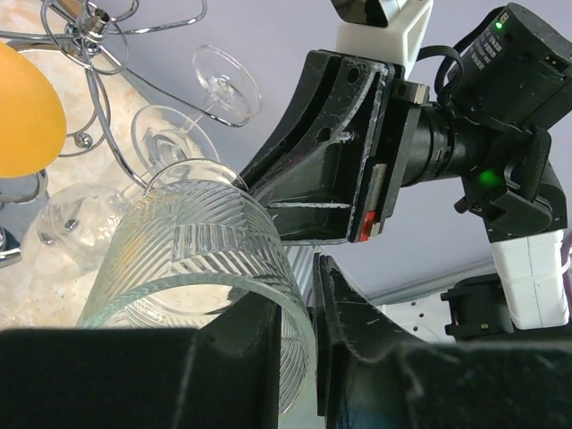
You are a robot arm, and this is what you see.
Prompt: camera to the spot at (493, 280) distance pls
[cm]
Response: ~47.3cm

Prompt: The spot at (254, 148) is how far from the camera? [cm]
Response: ~77.6cm

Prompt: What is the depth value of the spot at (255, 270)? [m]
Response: ~0.107m

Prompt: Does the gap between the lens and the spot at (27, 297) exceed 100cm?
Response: No

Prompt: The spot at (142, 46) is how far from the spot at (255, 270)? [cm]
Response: ~74.1cm

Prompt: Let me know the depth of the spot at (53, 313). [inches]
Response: ~18.8in

